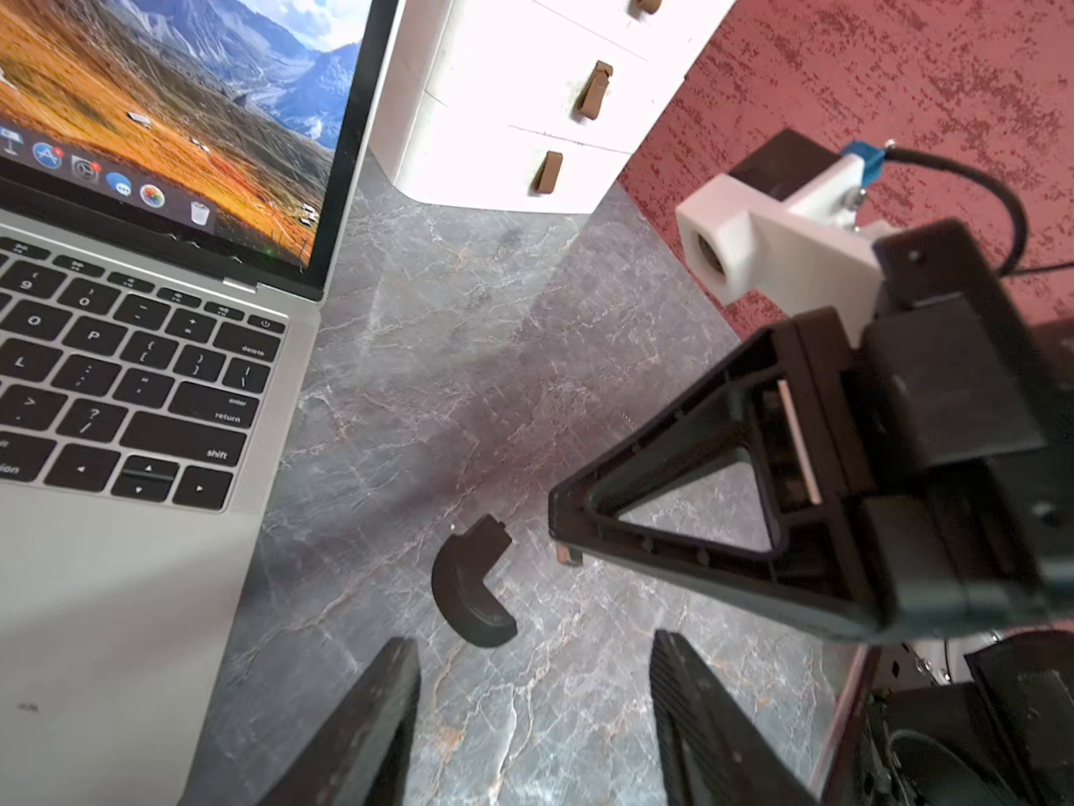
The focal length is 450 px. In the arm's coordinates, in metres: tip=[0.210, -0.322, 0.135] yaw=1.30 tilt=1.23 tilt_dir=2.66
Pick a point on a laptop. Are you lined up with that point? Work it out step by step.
Laptop: at (131, 146)
Where the gripper would land if lowered vertically: (378, 727)
Error right in the image ≈ -0.168 m
Error up in the image ≈ 0.192 m
Image right, in the arm's axes = (cos(yaw), sin(yaw)) = (cos(1.30), sin(1.30)) = (0.267, 0.964)
Image up, in the arm's axes = (-sin(yaw), cos(yaw)) = (-0.964, 0.267)
Move = error right × image right + error up × image up = -0.168 × (0.267, 0.964) + 0.192 × (-0.964, 0.267) = (-0.230, -0.111) m
New position = tip + move = (0.210, -0.322) + (-0.230, -0.111) = (-0.020, -0.433) m
Distance to move = √((-0.230)² + (-0.111)²) = 0.255 m
Lined up (within 0.02 m)? 0.255 ≥ 0.02, so no
